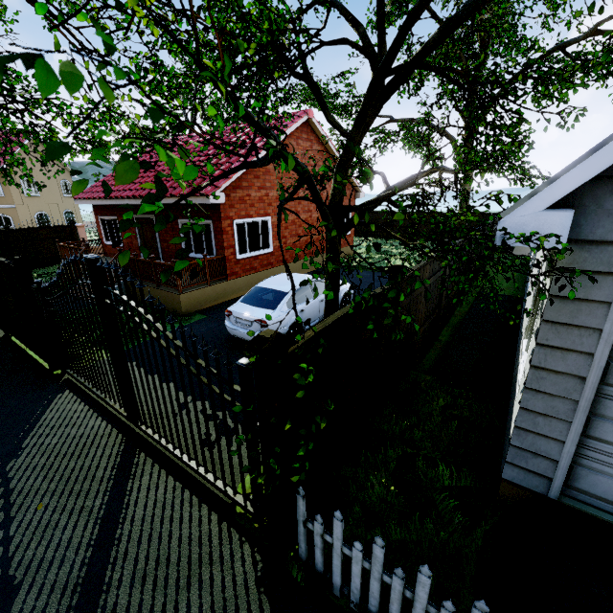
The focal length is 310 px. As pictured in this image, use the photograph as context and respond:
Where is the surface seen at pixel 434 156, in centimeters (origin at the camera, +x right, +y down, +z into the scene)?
(534, -625, 1279)

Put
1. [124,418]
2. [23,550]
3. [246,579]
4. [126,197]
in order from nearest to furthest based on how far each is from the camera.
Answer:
[246,579]
[23,550]
[124,418]
[126,197]

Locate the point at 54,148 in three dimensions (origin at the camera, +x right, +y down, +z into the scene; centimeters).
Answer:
(-53, -33, 65)

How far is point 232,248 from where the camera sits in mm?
11133

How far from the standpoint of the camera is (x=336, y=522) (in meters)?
2.71

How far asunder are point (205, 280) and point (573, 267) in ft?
32.3

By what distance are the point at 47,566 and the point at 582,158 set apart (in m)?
6.59

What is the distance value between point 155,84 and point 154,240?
36.9 ft

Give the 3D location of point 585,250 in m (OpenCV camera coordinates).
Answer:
(2.38, -0.48, 2.61)

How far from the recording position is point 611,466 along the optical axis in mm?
3055

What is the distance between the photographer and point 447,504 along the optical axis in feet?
12.6

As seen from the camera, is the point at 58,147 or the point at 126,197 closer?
the point at 58,147

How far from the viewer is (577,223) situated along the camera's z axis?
2.59 m

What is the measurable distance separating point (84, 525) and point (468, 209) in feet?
18.2

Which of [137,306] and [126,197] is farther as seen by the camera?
[126,197]

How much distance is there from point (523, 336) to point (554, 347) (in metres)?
2.61

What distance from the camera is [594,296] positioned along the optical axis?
2656 millimetres

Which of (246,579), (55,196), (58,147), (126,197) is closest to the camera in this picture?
(58,147)

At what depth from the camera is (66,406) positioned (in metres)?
5.91

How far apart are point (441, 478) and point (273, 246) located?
34.7 ft

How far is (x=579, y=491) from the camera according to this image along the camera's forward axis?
10.8 feet

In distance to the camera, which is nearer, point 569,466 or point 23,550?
point 569,466

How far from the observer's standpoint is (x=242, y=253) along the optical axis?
38.1ft
